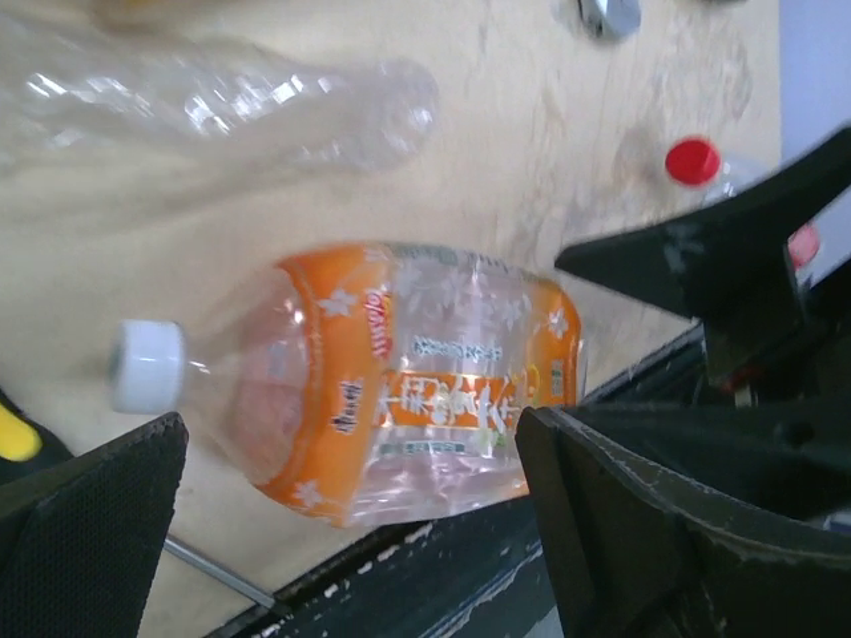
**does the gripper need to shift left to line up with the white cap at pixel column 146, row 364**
yes

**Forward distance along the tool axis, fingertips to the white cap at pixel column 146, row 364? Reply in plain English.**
For the fingertips to be even with the white cap at pixel column 146, row 364, the arm must advance 2.7 cm.

